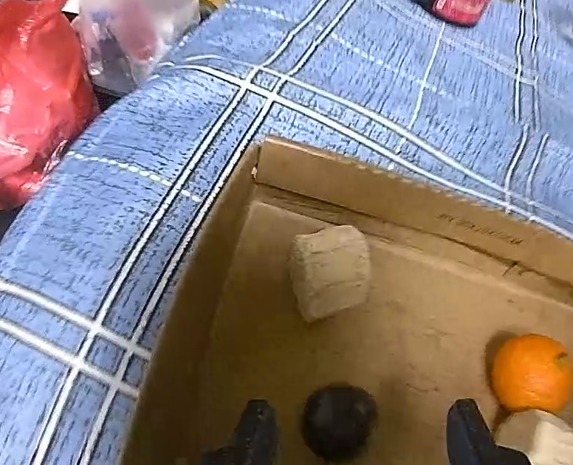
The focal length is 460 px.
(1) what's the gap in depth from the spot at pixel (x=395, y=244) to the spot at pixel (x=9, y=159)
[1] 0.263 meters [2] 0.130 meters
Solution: 1
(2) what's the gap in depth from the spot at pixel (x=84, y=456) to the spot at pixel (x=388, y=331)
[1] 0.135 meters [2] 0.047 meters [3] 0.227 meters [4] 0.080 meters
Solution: 2
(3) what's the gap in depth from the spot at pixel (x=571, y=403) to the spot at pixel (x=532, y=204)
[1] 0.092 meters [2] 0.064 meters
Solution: 2
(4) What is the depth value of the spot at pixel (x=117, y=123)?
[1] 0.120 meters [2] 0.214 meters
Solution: 2
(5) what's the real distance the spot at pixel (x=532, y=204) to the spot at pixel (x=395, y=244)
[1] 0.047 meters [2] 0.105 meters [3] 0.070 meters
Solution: 2
